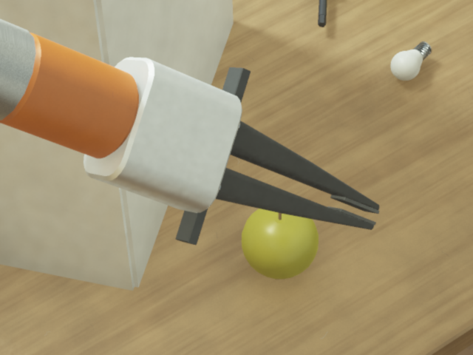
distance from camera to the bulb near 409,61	1297 millimetres
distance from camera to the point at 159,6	1083 millimetres
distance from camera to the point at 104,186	1079 millimetres
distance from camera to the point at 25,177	1096 millimetres
